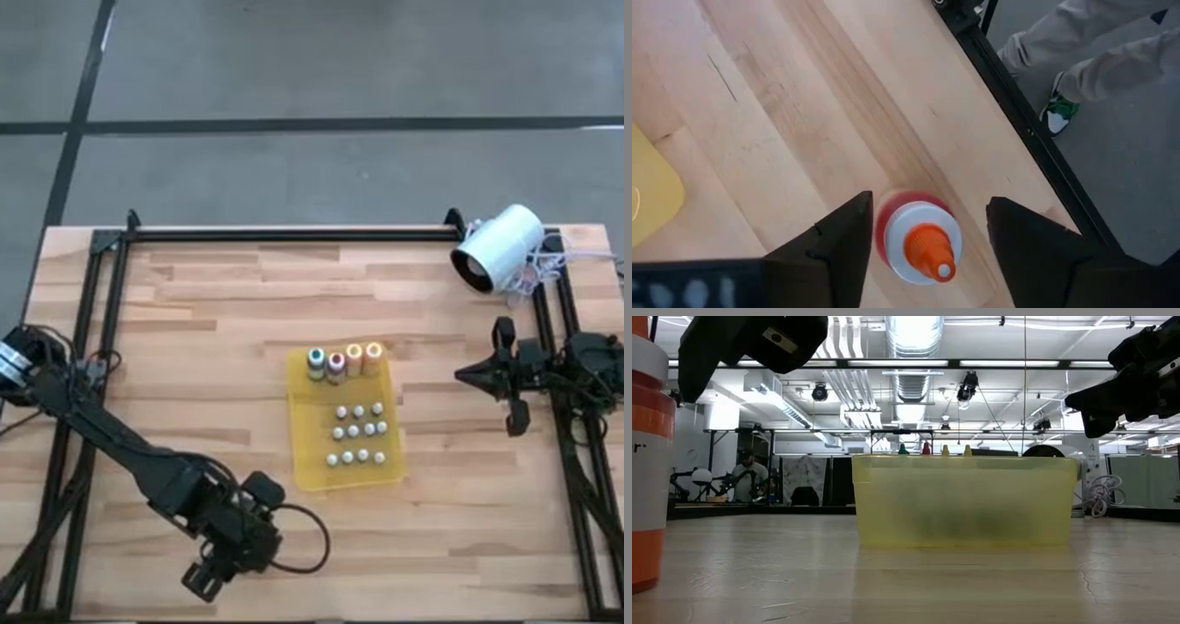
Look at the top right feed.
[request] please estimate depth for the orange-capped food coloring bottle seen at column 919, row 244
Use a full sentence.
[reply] The orange-capped food coloring bottle seen at column 919, row 244 is at a depth of 86 millimeters.
